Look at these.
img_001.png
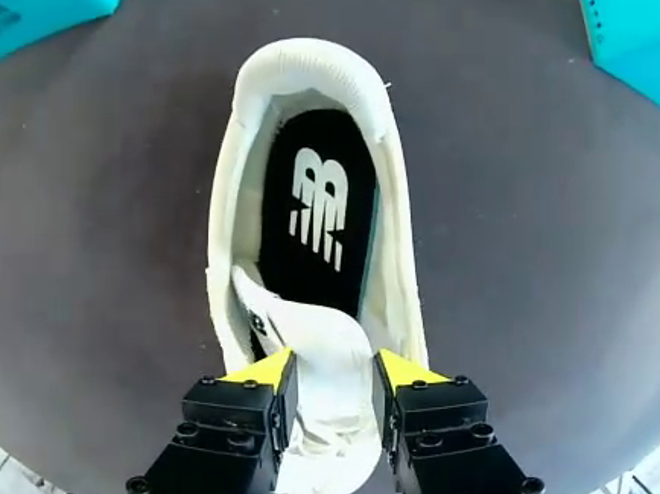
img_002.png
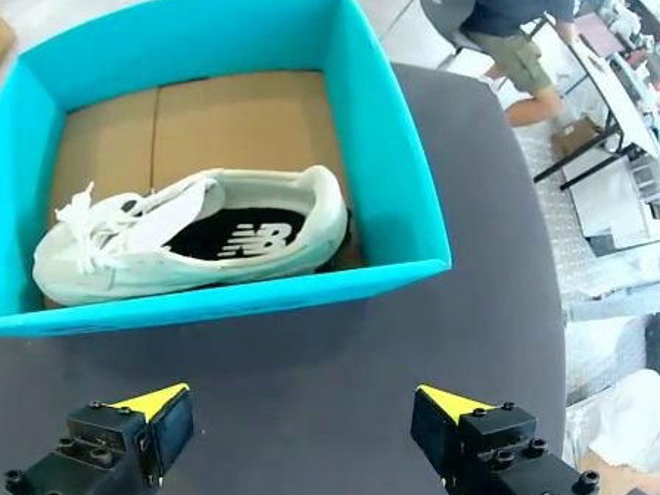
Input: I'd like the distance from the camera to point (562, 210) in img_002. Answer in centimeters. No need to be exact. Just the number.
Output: 148
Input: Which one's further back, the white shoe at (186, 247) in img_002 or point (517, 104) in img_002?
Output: point (517, 104) in img_002
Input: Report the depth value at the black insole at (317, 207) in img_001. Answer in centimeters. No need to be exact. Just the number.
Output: 16
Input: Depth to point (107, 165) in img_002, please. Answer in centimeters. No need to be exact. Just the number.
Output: 28
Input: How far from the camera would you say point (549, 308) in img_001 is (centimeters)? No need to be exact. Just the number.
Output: 22
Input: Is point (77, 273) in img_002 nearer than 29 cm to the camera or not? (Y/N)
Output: Y.
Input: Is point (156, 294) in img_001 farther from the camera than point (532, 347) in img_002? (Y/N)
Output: N.
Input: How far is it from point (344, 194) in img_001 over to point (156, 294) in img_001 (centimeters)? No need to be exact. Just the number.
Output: 16
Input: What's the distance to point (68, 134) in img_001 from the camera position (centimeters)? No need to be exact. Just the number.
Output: 18
